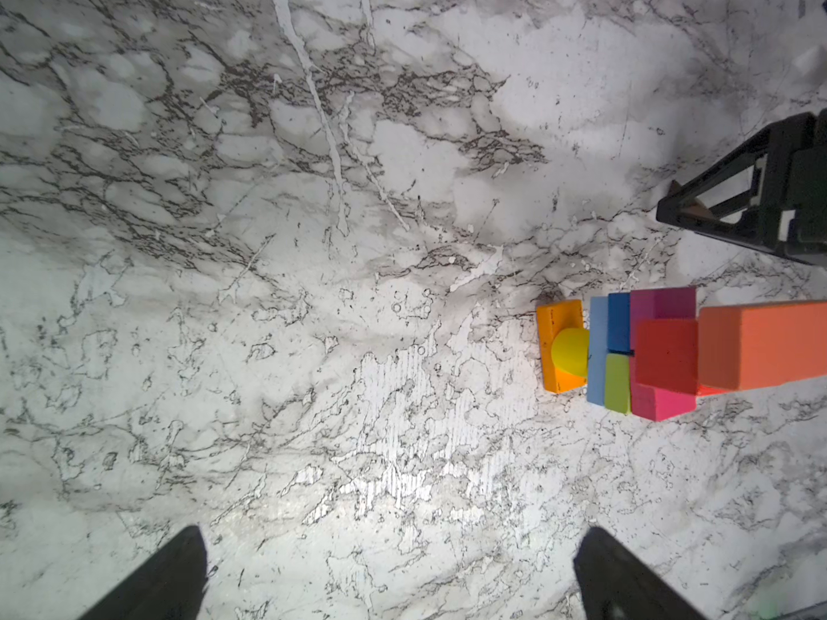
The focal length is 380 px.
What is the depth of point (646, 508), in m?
0.33
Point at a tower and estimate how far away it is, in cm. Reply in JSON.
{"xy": [658, 359], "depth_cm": 17.5}
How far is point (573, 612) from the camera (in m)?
0.31
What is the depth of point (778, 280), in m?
0.36
